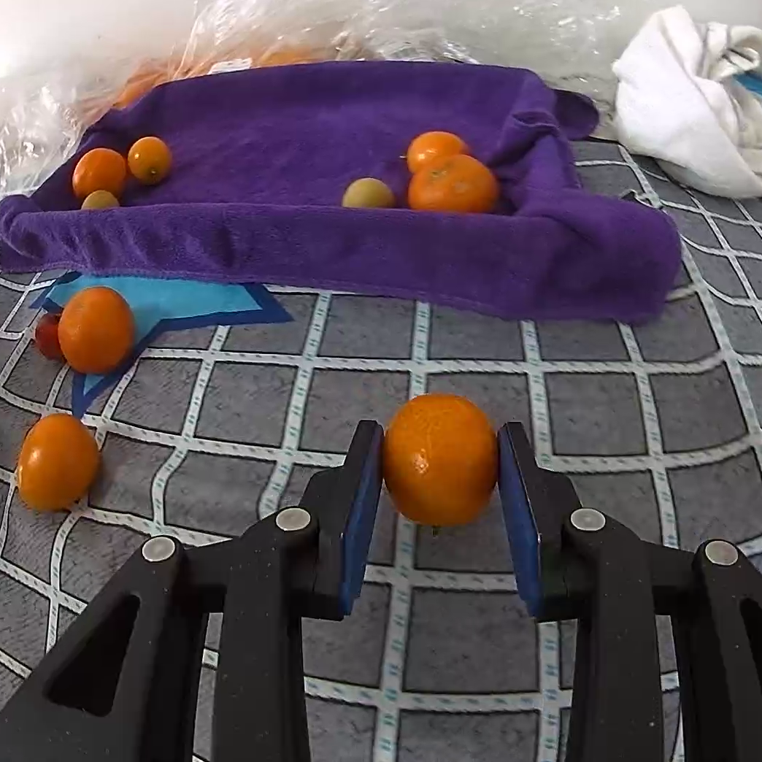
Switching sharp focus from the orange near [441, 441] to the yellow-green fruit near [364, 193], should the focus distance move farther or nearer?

farther

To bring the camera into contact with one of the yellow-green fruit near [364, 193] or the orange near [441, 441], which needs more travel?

the yellow-green fruit

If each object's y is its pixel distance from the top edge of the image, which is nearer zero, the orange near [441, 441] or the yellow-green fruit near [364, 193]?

the yellow-green fruit

